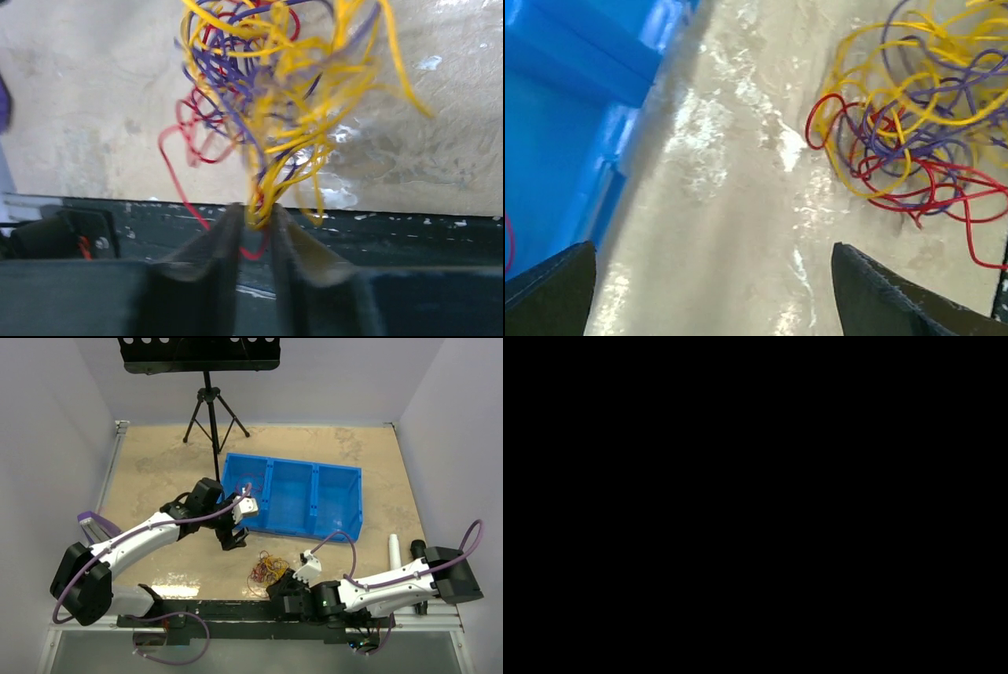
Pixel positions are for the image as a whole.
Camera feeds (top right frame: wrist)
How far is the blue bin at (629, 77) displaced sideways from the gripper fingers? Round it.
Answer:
Estimate: 4 centimetres to the left.
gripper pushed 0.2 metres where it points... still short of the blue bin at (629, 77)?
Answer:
no
